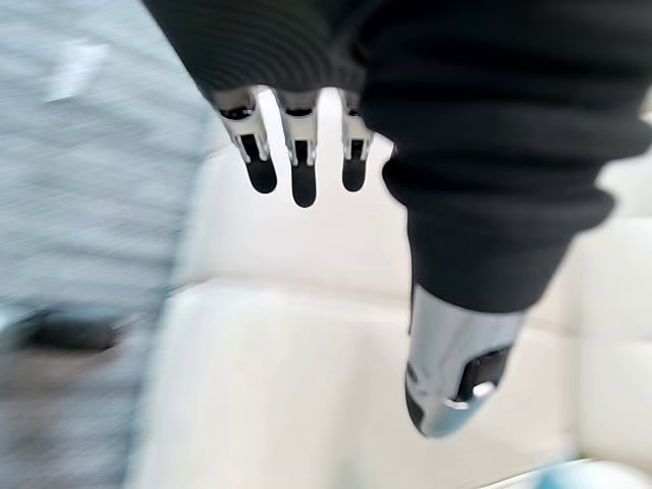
Next: the spot at pixel (503, 312) or the spot at pixel (405, 248), which is closer to the camera?
Answer:
It looks like the spot at pixel (503, 312) is nearer.
Next: the spot at pixel (216, 96) or the spot at pixel (315, 103), which is closer to the camera?
Answer:
It looks like the spot at pixel (216, 96) is nearer.
What's the depth to the spot at pixel (628, 62)? Roughly is fine.
Answer:
The depth is 4 cm.
